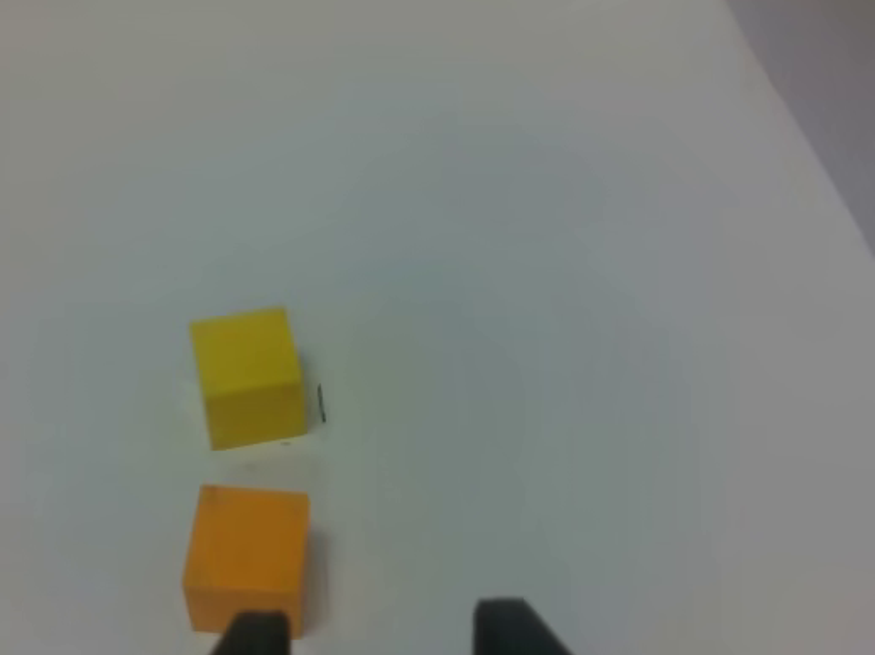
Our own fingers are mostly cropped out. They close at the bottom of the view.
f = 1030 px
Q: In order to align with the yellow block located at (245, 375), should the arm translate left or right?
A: left
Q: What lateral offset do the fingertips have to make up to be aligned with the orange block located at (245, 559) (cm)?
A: left: 2.8 centimeters
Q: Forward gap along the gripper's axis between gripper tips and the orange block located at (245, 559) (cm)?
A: 21.3 centimeters
